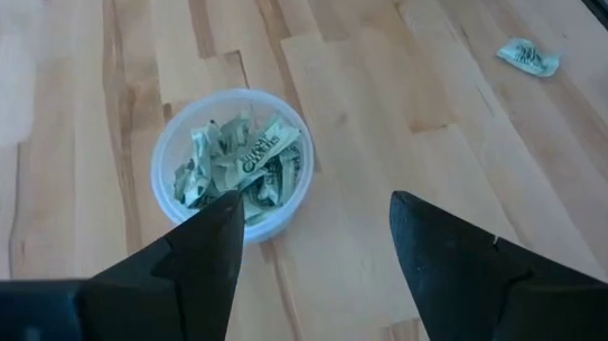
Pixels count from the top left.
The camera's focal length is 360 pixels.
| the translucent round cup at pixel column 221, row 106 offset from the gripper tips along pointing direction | 15 cm. |
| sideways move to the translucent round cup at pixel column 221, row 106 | 6 cm left. |
